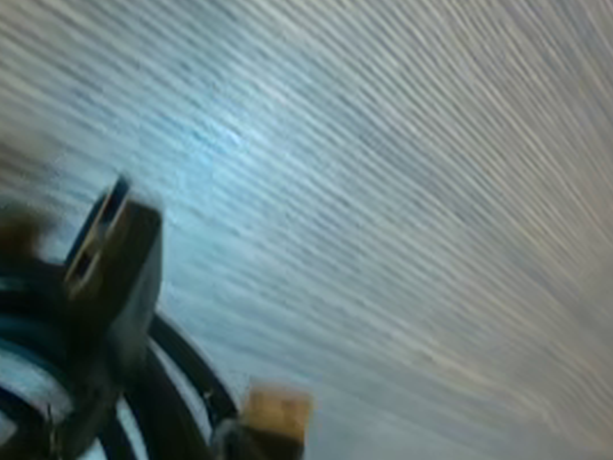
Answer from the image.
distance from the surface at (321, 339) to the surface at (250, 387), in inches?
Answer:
Roughly 1.1 in.
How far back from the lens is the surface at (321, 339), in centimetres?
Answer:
23.8 cm from the camera.
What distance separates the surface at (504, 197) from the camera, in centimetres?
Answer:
It's 25.7 cm away.
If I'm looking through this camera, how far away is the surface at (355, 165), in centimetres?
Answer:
Its depth is about 20.4 cm.
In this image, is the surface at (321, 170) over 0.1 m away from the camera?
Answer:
yes
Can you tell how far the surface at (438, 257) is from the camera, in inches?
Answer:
Roughly 9.9 in.
